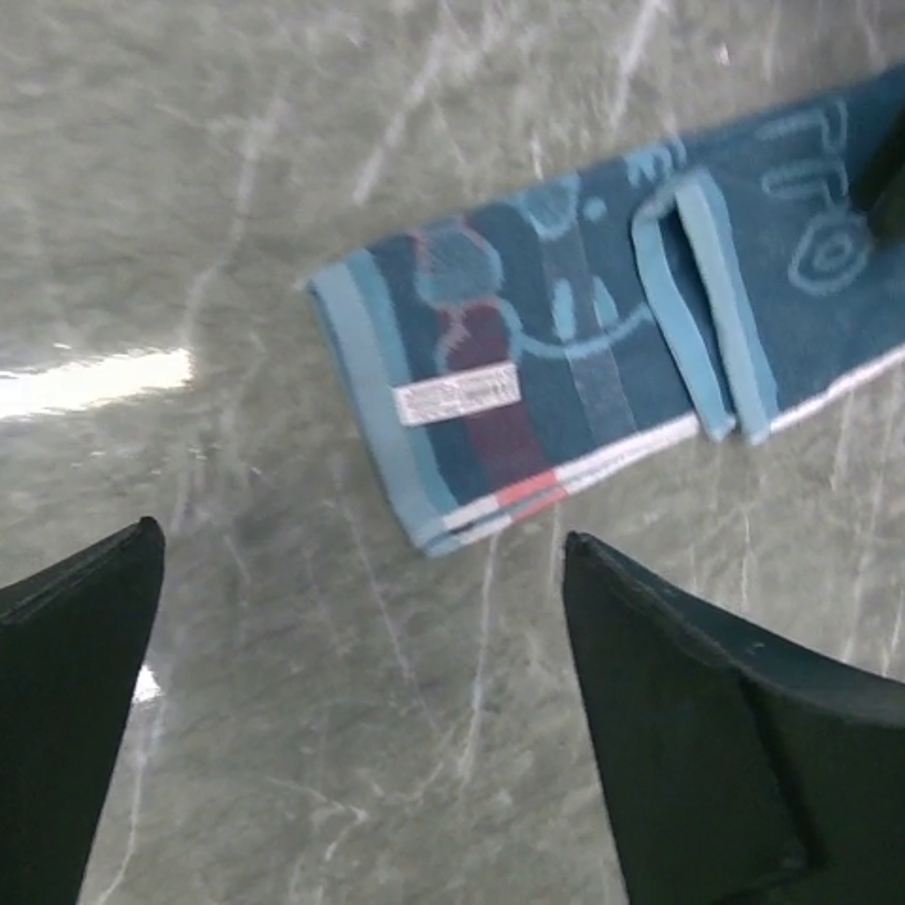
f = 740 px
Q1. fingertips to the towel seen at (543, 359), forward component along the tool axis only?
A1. Estimated 6.0 in.

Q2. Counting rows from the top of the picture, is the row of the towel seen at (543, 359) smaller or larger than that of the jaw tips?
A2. The row number is smaller for the towel seen at (543, 359).

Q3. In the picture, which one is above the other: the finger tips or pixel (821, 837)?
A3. In the picture, the finger tips are above pixel (821, 837).

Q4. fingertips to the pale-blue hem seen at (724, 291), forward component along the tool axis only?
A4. Estimated 7.1 in.

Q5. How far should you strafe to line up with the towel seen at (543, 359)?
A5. 2.7 in to the right, roughly.

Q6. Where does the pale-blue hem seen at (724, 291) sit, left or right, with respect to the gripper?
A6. Should be right.

